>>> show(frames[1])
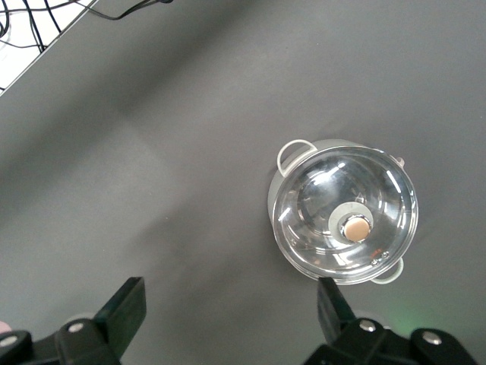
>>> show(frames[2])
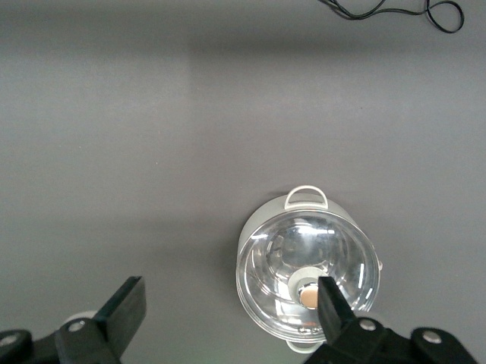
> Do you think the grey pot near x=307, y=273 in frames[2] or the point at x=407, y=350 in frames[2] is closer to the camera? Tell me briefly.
Should be the point at x=407, y=350 in frames[2].
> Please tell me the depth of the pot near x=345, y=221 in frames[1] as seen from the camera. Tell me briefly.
Maybe 43.6 cm.
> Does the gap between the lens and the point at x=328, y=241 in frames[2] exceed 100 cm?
No.
